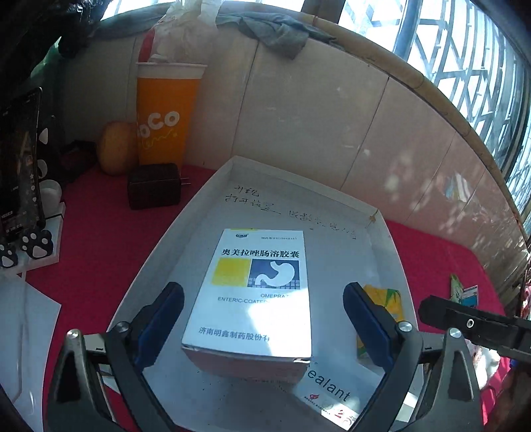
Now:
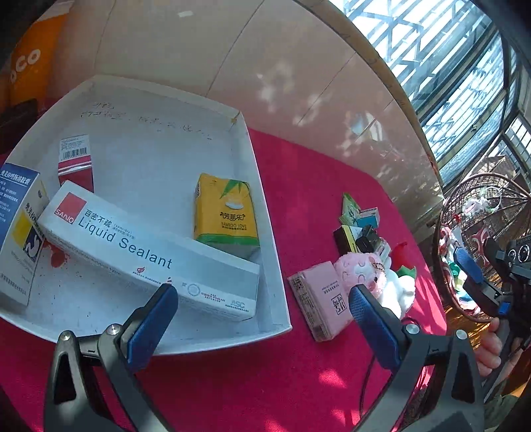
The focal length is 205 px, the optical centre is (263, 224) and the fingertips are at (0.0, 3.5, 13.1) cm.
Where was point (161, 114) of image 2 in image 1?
[307, 209]
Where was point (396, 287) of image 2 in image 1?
[487, 359]
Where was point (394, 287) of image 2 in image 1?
[485, 359]
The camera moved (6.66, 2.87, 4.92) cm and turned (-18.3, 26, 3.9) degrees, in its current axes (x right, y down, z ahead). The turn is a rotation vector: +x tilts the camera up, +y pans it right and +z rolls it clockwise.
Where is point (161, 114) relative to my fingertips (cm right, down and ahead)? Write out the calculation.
In image 1: (307, 209)
Lens distortion: too large to triangulate
Estimated depth: about 23.8 cm
Right of the camera: about -14.6 cm
Down from the camera: about -15.8 cm
Offset = (right, down, depth) - fingertips = (-14.6, -15.8, 23.8) - (0.0, 3.5, 13.1) = (-14.6, -19.3, 10.7) cm
Between the fingers? no
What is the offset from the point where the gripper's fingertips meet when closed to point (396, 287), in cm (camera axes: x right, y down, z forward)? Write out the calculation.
In image 1: (487, 359)
Lens distortion: too large to triangulate
Estimated depth: about 23.1 cm
Right of the camera: about 18.6 cm
Down from the camera: about 8.8 cm
Offset = (right, down, depth) - fingertips = (18.6, 8.8, 23.1) - (0.0, 3.5, 13.1) = (18.6, 5.3, 10.0) cm
Between the fingers? no
